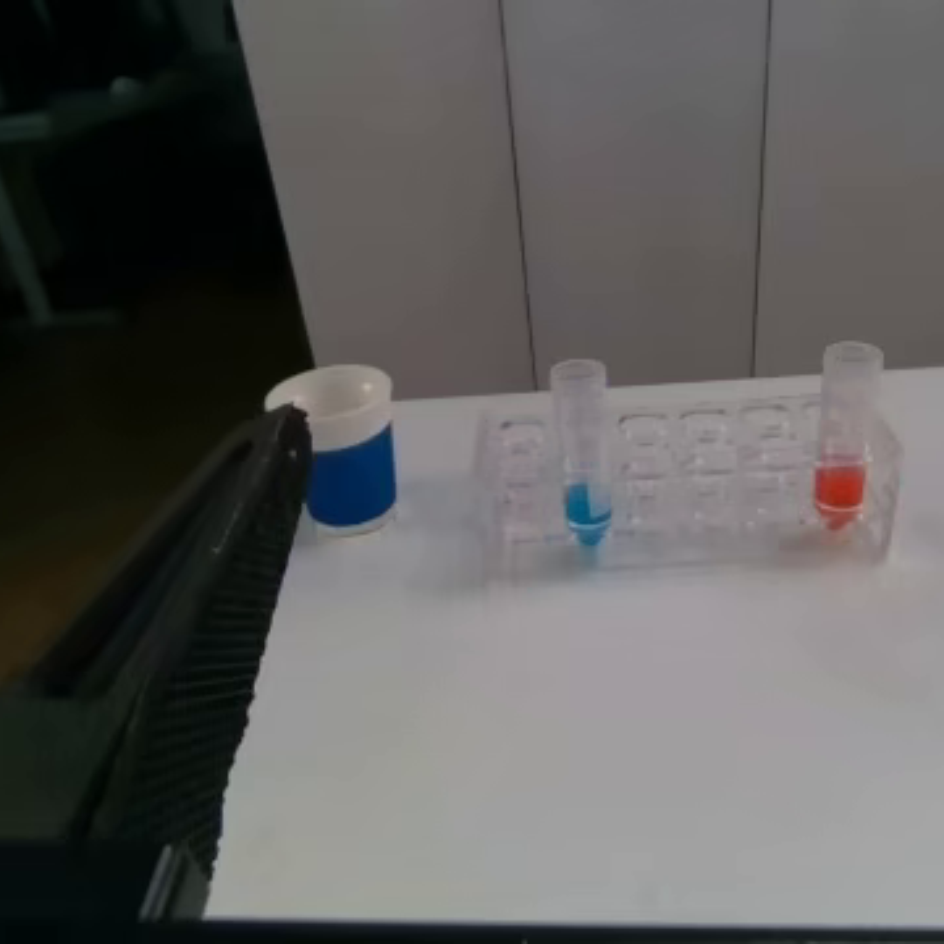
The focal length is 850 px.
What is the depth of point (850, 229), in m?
1.297
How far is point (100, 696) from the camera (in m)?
0.074
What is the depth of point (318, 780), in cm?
39.1
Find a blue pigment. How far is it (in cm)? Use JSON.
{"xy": [588, 520], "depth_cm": 48.8}
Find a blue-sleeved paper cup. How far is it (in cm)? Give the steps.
Location: (339, 394)
Edge pixels: (326, 368), (336, 533)
Size in the image = √((336 - 326)² + (533 - 368)²) = 165 px
Actual size ≈ 10.8 cm
Depth = focal length × actual size / size in the image = 850 × 10.8 / 165 = 55.6 cm
